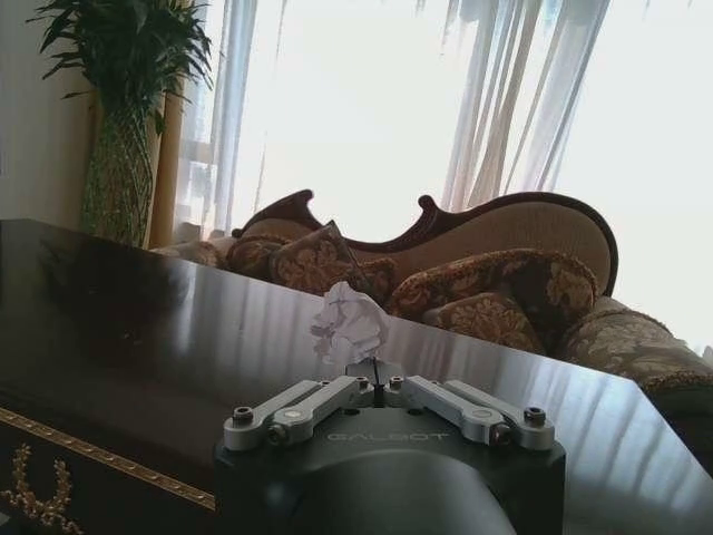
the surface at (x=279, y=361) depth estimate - 19.4 in
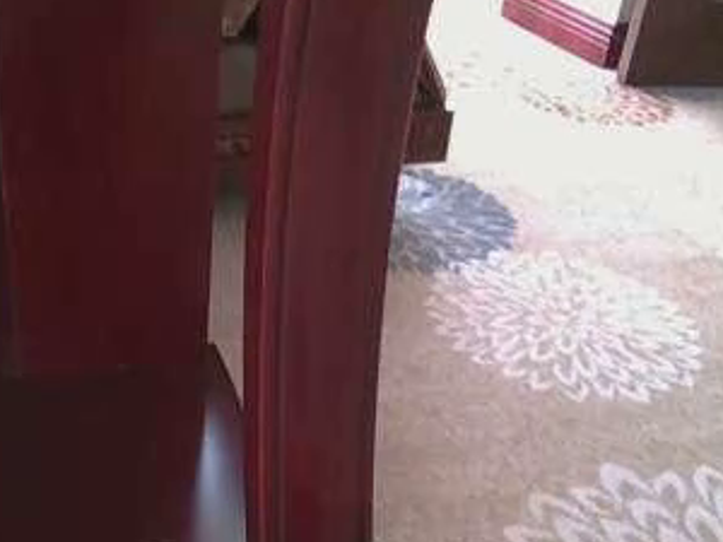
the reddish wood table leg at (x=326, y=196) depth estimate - 17.5 in
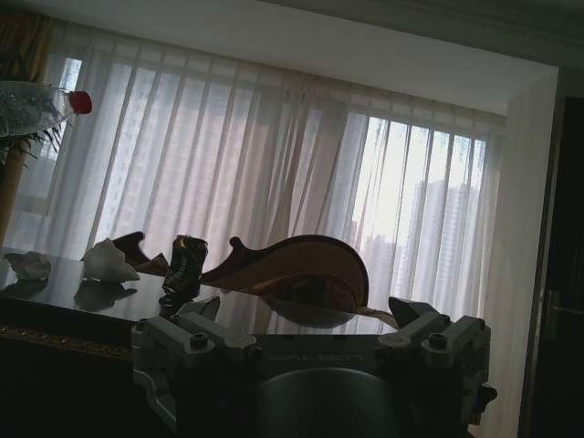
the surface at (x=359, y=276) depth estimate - 79.5 in
